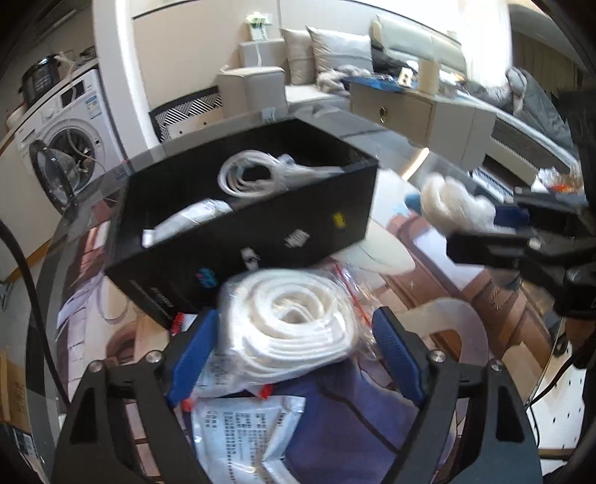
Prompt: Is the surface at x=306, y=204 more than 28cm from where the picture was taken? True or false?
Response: false

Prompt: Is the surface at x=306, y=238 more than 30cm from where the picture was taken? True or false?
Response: false

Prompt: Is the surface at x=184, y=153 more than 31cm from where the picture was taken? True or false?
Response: false

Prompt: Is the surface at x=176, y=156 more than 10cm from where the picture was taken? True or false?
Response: true

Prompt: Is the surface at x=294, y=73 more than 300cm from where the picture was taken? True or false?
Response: false

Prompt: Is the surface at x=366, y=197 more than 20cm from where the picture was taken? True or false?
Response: false

